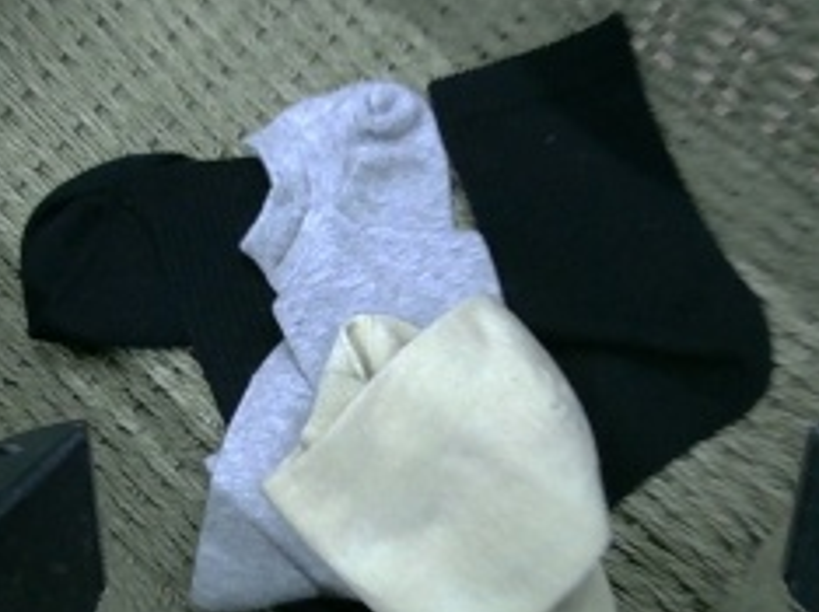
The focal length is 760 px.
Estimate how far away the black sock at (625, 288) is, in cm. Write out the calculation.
True size ≈ 14.9 cm
Opposite edges: (512, 56), (699, 439)
Size in the image = √((699 - 512)² + (439 - 56)²) = 426 px
Distance = focal length · true size / size in the image = 760 · 14.9 / 426 = 26.6 cm
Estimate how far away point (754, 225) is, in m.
0.26
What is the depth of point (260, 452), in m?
0.23
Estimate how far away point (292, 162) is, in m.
0.25
